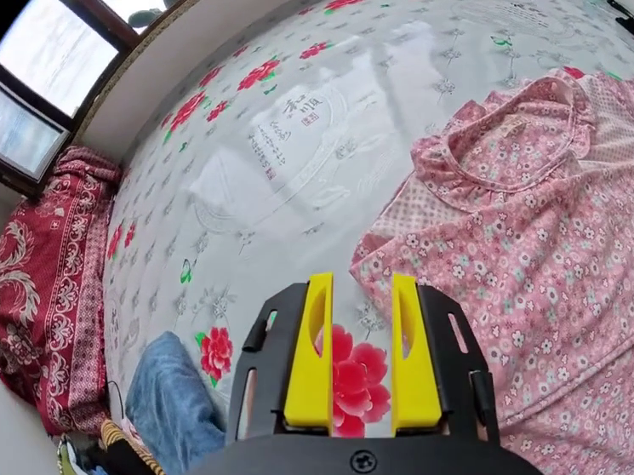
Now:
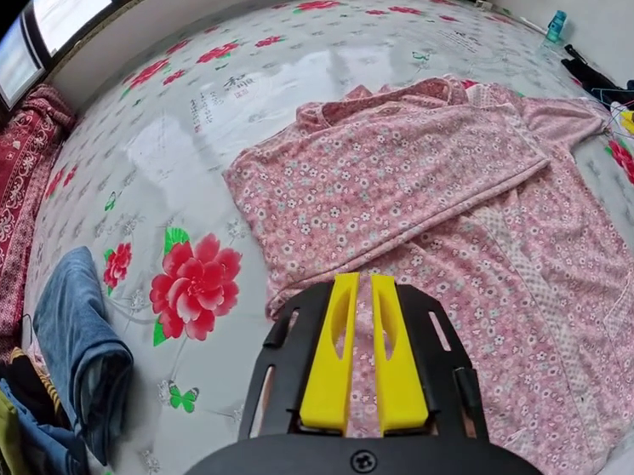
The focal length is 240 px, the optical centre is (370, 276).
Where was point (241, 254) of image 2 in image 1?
[384, 350]
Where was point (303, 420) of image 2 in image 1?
on the gripper
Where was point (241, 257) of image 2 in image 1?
[386, 354]
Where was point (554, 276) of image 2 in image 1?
out of view
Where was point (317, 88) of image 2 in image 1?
[404, 101]
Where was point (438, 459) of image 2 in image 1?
on the gripper
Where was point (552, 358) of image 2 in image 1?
out of view
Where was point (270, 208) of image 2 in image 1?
hidden
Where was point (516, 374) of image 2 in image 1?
out of view
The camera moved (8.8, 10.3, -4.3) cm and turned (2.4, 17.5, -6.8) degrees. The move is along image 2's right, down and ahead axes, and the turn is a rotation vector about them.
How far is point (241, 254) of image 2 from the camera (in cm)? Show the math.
In image 1: (384, 350)
Lens distortion: too large to triangulate
Estimated depth ≈ 25.6 cm
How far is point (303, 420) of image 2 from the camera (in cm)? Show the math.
In image 1: it moves with the camera, so can't triangulate
Estimated depth ≈ 6.0 cm
